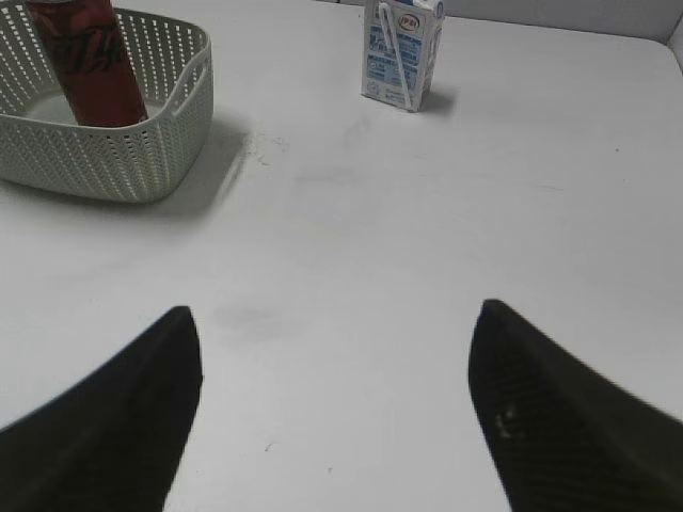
How far is it from the fingertips to the basket near [116, 160]? (in cm) Number only.
Answer: 32.0
how much to move the arm left or right and up or down so it lines up with the cola near [92, 64]
(in cm) Number only. Positive means left and down.
Answer: (+17.2, -2.9)
In gripper-forward terms, how far away is the cola near [92, 64] from the tips? (in cm) Number only.
Answer: 30.4
